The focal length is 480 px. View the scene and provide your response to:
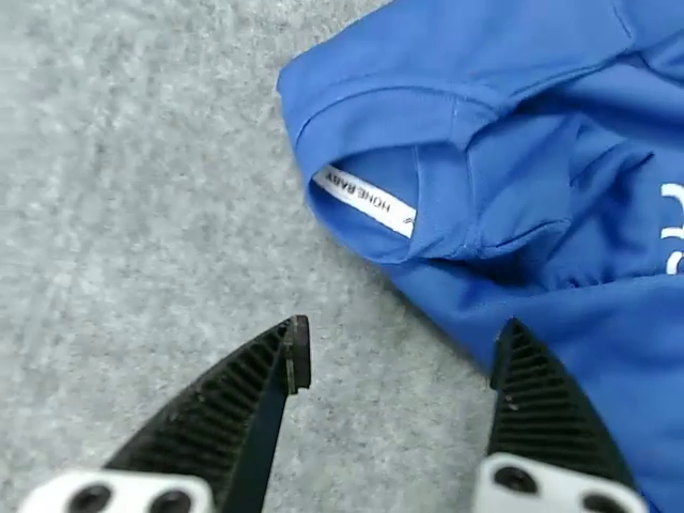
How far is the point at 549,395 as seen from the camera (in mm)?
97

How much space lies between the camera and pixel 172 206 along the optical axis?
179mm

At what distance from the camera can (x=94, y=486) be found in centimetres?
7.3

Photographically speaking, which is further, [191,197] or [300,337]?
[191,197]

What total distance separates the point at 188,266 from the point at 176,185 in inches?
1.18

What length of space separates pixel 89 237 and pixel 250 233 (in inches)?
2.27

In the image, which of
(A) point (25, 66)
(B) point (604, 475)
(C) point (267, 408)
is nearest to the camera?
(B) point (604, 475)

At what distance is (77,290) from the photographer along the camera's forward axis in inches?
6.93

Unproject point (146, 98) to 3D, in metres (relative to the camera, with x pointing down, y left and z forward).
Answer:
(-0.055, 0.067, 0.178)

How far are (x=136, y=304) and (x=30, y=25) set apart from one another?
0.357 feet

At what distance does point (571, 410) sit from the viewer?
9.3cm

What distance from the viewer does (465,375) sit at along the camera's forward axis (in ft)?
0.609

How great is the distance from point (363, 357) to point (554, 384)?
0.297ft

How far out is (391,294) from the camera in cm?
18.5

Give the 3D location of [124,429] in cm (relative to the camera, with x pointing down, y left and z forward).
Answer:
(6.5, 7.4, 17.6)

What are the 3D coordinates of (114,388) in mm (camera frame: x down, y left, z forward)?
(50, 78, 176)

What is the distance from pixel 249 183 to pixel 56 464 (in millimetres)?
121

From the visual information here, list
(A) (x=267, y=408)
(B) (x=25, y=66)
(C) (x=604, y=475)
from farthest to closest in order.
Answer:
(B) (x=25, y=66), (A) (x=267, y=408), (C) (x=604, y=475)

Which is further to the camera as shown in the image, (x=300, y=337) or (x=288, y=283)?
(x=288, y=283)

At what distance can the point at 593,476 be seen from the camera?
0.255 feet

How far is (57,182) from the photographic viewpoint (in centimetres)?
17.6

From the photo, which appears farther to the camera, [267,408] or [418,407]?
[418,407]
